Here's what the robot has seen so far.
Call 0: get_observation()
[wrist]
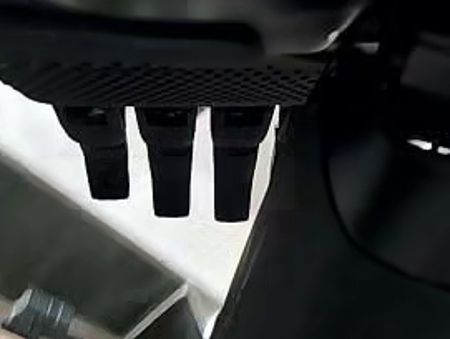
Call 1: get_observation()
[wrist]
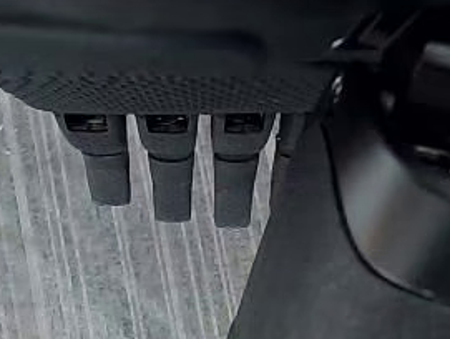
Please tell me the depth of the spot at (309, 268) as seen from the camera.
About 63 mm
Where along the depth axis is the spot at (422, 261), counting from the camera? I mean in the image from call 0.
About 61 mm
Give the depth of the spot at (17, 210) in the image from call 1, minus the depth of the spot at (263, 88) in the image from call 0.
503 mm
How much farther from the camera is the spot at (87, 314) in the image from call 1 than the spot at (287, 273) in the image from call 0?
500 mm
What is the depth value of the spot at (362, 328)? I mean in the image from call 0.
About 66 mm
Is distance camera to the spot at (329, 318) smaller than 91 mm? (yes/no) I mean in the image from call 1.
Yes
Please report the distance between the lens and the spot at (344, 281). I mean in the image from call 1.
About 60 mm
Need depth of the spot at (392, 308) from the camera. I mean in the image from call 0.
About 64 mm
